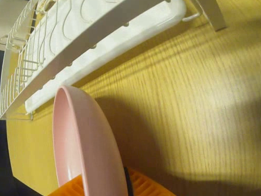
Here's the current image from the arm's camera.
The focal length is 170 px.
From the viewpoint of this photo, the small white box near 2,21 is 35 centimeters away.
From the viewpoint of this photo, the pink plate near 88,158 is 8 centimeters away.
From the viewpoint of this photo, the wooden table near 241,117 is 10 centimeters away.
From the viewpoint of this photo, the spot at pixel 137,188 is 10 centimeters away.
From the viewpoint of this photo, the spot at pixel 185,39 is 14 centimeters away.
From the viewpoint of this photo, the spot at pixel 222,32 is 11 centimeters away.
